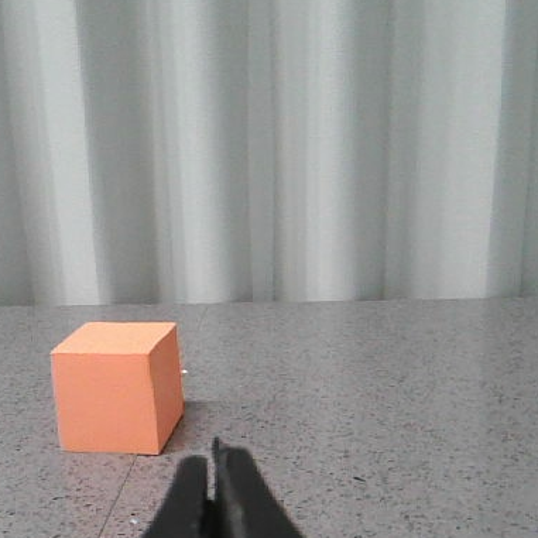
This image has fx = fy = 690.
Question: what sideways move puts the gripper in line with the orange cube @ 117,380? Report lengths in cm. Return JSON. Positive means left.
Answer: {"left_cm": 5.3}

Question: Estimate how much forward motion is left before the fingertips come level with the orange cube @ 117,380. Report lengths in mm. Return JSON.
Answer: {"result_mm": 258}

